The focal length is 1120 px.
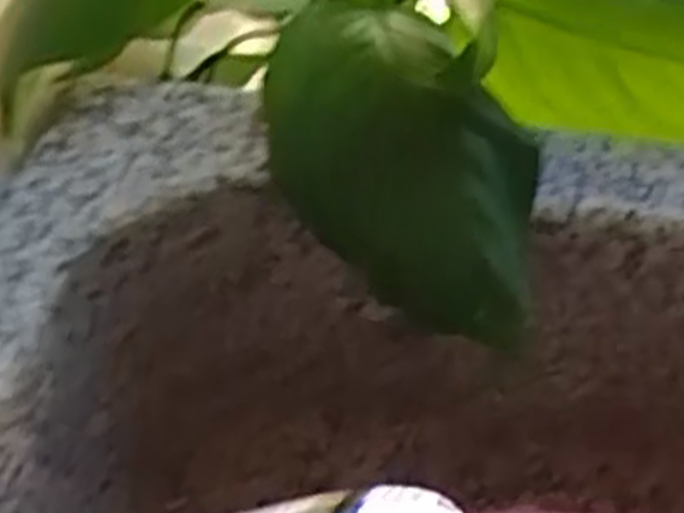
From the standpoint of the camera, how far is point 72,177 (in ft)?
1.413

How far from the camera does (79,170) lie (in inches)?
17.04

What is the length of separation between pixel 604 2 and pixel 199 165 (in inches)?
6.50

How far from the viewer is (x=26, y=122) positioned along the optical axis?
0.455 m

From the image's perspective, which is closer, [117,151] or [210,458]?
[117,151]

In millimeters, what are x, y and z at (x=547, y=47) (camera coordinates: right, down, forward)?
(80, -81, 432)

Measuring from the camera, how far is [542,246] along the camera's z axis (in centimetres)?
41.8

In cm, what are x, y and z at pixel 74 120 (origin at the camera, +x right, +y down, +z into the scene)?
(-10.5, -5.3, 45.2)

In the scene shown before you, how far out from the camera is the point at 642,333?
44.4cm

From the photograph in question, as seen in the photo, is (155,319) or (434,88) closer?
(434,88)

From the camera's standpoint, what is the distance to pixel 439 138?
40.9cm

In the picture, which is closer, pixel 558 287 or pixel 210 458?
pixel 558 287

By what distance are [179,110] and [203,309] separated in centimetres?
8.5

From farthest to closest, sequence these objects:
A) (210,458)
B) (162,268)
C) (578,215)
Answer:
(210,458), (162,268), (578,215)

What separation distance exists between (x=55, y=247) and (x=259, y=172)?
7.9 cm

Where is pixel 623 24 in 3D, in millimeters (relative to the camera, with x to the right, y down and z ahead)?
(106, -87, 422)

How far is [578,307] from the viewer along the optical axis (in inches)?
17.34

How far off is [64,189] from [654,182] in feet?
0.717

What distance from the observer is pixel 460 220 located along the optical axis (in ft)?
1.302

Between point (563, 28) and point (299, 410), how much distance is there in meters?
0.220

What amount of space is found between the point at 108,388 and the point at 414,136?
0.161 meters

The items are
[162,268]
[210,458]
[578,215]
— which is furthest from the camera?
[210,458]

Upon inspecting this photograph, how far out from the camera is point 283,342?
0.500 metres
